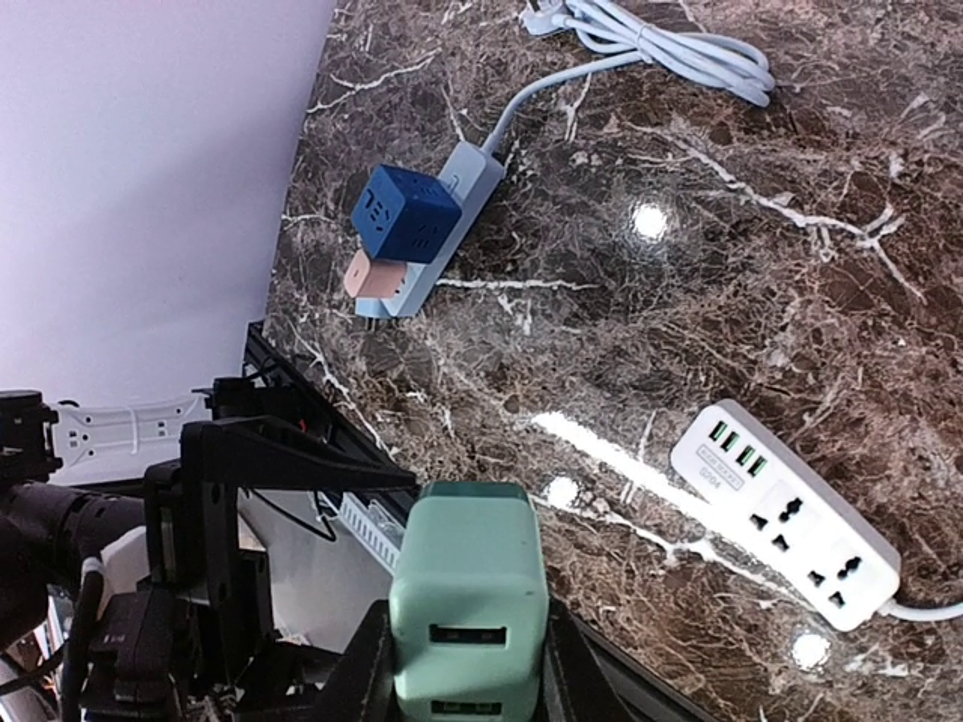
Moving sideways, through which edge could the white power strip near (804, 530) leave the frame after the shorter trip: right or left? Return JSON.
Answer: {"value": "right"}
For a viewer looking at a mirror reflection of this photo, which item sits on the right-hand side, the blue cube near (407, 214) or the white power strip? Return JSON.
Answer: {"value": "the blue cube"}
